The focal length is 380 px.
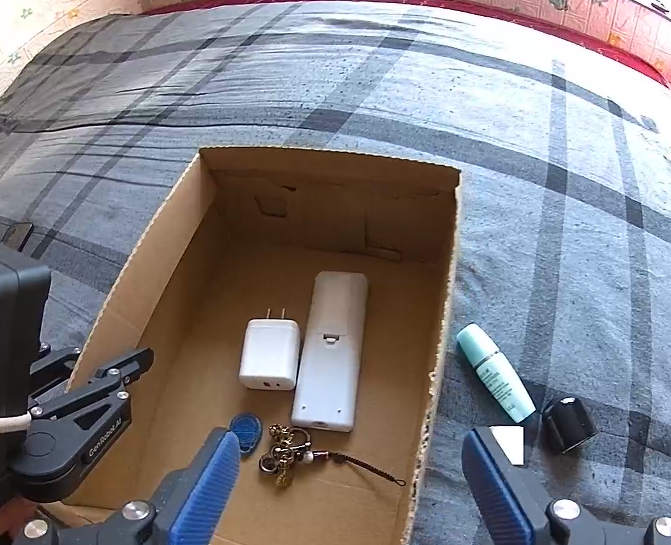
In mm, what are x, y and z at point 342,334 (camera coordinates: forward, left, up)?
(292, -5, -48)

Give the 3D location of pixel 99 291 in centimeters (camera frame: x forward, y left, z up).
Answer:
(37.0, 26.5, -1.1)

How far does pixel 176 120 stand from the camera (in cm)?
56.2

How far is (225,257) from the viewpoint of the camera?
371 millimetres

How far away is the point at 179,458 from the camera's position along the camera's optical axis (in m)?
0.26

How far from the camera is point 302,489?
244 mm

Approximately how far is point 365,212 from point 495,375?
0.550ft

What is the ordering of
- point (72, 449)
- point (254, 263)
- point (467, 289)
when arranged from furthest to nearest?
point (254, 263), point (467, 289), point (72, 449)

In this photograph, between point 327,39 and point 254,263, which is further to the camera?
point 327,39

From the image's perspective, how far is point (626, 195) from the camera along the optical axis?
0.39 metres

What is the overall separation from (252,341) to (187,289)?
82mm

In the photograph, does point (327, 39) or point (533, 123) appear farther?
point (327, 39)

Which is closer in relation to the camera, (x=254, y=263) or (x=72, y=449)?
(x=72, y=449)

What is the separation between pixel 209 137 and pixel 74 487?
489 mm

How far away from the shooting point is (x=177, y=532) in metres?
0.06

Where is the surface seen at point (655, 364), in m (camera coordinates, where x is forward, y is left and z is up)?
(0.264, -0.309, -0.074)

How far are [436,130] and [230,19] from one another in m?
0.70

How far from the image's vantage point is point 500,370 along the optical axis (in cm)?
26.4

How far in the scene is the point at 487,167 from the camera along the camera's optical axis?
42.1 centimetres

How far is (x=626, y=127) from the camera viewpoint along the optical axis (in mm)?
488

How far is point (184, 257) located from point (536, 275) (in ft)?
1.05

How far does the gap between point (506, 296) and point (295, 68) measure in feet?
1.74

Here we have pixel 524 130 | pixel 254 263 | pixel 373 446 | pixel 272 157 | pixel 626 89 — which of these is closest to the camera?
pixel 373 446
